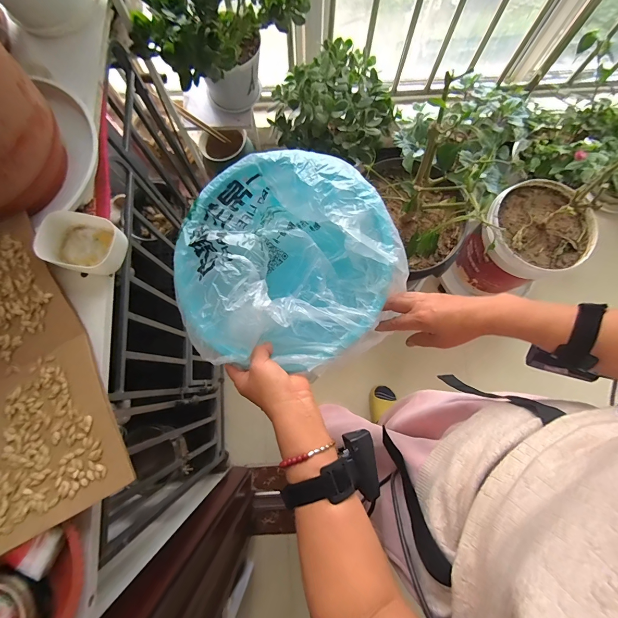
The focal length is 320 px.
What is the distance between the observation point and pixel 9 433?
15.90 inches

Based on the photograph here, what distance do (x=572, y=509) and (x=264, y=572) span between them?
1387 mm

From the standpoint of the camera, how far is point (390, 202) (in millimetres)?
930

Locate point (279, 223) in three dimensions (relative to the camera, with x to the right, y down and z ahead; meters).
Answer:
(-0.041, -0.116, 0.442)

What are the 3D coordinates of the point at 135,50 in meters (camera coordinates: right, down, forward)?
(-0.360, -0.535, 0.670)

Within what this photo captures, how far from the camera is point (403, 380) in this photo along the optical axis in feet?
4.049

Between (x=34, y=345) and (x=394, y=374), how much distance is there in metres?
1.085

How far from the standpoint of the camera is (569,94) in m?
1.099

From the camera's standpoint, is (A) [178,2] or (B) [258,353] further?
(A) [178,2]

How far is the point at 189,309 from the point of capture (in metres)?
0.412

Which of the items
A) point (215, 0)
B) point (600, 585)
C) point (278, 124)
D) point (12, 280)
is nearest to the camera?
point (600, 585)

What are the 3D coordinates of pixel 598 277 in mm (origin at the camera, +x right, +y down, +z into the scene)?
(1304, -142, 1456)

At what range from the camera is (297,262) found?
17.38 inches

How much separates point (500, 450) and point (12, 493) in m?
0.550

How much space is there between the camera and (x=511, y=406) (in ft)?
1.283

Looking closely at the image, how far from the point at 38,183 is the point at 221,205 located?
28.2 centimetres

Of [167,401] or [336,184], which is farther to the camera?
[167,401]

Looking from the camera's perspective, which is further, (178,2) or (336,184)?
(178,2)

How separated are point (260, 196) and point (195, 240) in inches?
4.56

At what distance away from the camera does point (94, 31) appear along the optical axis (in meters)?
0.579

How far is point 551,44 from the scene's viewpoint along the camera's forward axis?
3.795 feet

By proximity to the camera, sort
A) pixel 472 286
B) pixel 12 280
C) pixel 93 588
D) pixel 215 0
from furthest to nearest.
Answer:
1. pixel 472 286
2. pixel 215 0
3. pixel 12 280
4. pixel 93 588

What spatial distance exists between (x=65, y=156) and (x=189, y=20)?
407 mm
